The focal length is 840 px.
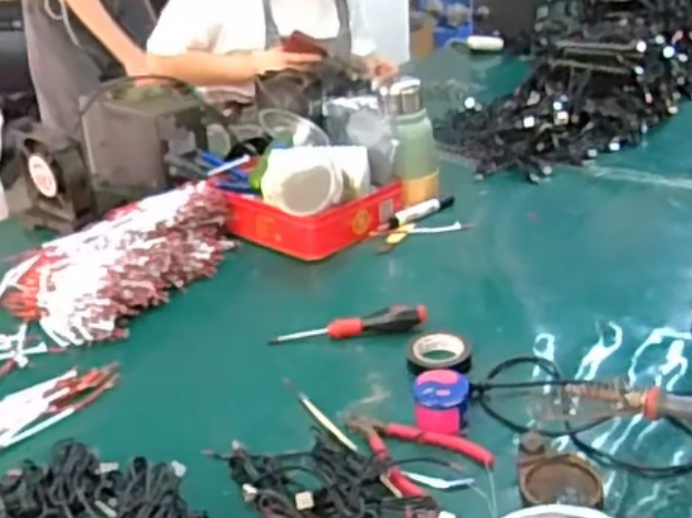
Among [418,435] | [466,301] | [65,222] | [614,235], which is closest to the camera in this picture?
[418,435]

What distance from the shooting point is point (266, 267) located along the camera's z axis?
113.3cm

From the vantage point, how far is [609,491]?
696 mm

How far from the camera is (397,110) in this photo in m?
1.22

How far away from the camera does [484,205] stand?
48.72 inches

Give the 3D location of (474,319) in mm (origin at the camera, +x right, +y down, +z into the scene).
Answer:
(147, 70, 959)

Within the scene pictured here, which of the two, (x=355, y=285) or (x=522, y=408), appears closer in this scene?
(x=522, y=408)

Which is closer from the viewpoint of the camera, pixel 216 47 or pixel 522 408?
pixel 522 408

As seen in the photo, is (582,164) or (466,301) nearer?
(466,301)

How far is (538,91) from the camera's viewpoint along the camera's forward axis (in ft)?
5.30

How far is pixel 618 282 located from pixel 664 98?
27.92 inches

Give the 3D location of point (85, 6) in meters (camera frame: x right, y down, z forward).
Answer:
(-0.645, -0.625, 2.158)

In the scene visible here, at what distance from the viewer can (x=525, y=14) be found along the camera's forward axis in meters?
2.10

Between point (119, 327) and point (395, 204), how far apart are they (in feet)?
1.40

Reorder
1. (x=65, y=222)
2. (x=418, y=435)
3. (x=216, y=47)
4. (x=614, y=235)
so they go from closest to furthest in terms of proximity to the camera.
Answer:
(x=418, y=435) < (x=614, y=235) < (x=65, y=222) < (x=216, y=47)

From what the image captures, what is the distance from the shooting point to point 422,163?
1229mm

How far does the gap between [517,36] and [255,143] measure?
3.233 feet

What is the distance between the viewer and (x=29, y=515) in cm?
63.7

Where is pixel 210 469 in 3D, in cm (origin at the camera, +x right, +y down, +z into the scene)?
(-12.3, 19.1, 76.8)

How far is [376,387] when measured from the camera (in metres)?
0.86

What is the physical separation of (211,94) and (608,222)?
99.4 centimetres

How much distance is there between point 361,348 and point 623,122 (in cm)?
82.7

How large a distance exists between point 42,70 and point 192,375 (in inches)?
62.87
